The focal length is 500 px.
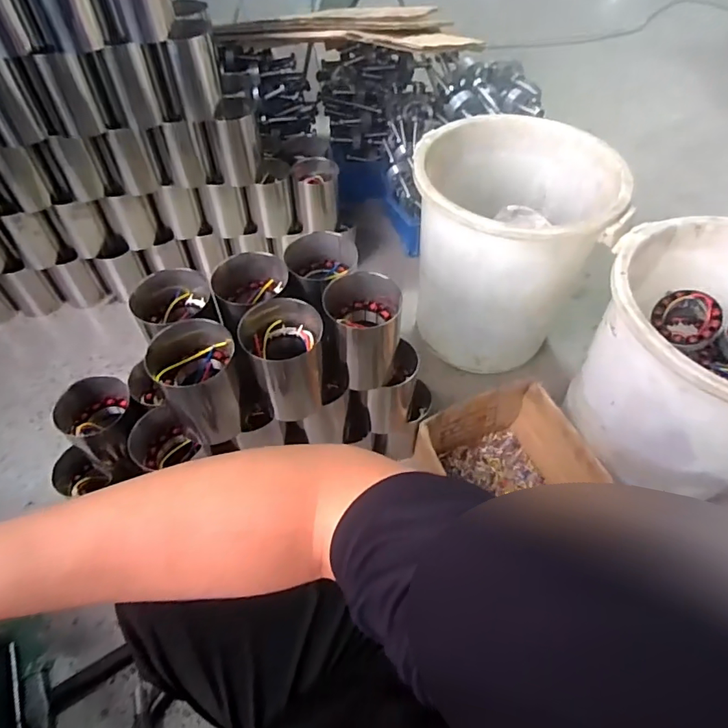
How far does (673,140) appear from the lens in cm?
176.0

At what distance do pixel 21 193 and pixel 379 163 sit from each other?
3.102 feet

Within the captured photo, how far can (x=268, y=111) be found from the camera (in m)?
1.365

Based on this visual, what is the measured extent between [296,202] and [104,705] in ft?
3.627

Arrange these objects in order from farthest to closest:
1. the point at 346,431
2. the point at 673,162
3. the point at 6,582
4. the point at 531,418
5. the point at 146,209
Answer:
the point at 673,162 > the point at 146,209 > the point at 531,418 > the point at 346,431 > the point at 6,582

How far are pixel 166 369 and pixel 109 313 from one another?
2.206 feet

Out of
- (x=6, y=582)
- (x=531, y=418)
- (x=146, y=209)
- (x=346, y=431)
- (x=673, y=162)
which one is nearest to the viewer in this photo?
(x=6, y=582)

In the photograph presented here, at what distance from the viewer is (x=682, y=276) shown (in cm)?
93.3

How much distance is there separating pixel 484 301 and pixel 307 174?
583mm

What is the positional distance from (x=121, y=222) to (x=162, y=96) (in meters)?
0.339

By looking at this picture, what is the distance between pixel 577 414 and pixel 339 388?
48.7 cm

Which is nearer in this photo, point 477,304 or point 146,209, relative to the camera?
point 477,304

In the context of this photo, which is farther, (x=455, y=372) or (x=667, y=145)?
(x=667, y=145)

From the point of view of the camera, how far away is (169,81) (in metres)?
1.022

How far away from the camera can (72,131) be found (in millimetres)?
1035

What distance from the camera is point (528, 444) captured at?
1.078 meters

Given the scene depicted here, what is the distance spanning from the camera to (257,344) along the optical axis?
30.26 inches

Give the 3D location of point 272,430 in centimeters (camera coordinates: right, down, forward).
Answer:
(-15.8, 11.4, 86.2)

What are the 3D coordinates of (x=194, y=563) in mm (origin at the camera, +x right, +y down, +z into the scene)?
(-107, 125, 315)

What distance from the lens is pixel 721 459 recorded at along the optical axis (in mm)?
786

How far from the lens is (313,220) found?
129.6 centimetres

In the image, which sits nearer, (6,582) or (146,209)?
(6,582)

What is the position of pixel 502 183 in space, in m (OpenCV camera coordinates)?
(0.326, -0.426, 1.182)
